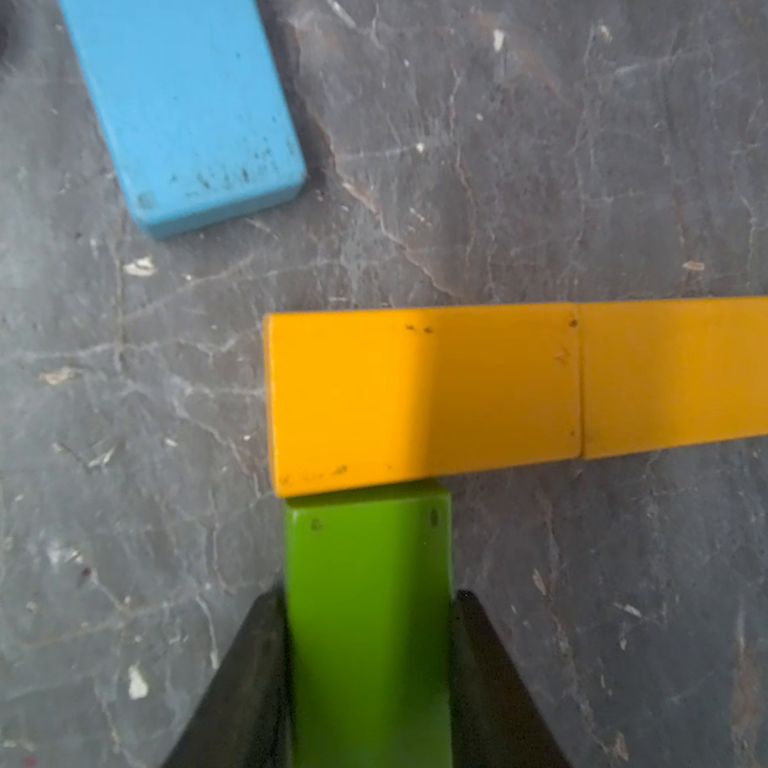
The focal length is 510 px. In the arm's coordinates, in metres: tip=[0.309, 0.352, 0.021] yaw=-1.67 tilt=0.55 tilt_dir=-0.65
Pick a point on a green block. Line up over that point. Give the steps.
Green block: at (365, 550)
Going straight down, the gripper lands at: (372, 635)
Gap right in the image: about -0.005 m
Gap up in the image: about 0.018 m
Image right, in the arm's axes = (cos(yaw), sin(yaw)) = (cos(-1.67), sin(-1.67)) = (-0.099, -0.995)
Image up, in the arm's axes = (-sin(yaw), cos(yaw)) = (0.995, -0.099)
Move = gap right * image right + gap up * image up = -0.005 * (-0.099, -0.995) + 0.018 * (0.995, -0.099) = (0.018, 0.003) m
Goal = tip + move = (0.309, 0.352) + (0.018, 0.003) = (0.327, 0.355) m
Distance to move = sqrt(0.018^2 + 0.003^2) = 0.018 m
Lined up before moving (within 0.02 m)? 0.018 < 0.02, so yes
